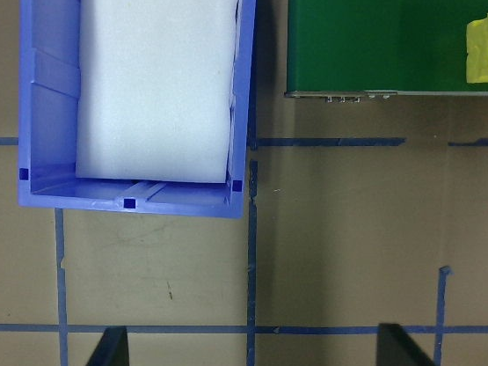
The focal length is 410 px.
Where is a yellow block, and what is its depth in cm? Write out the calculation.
Position in the image: (482, 30)
Edge pixels: (481, 19), (481, 82)
Size in pixels = 82 - 19 = 63 px
Physical size: about 6.0 cm
Depth = focal length * physical size / size in pixels = 410 * 6.0 / 63 = 39.0 cm
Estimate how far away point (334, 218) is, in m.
0.504
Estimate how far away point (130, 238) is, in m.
0.513
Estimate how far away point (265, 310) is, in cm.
52.0
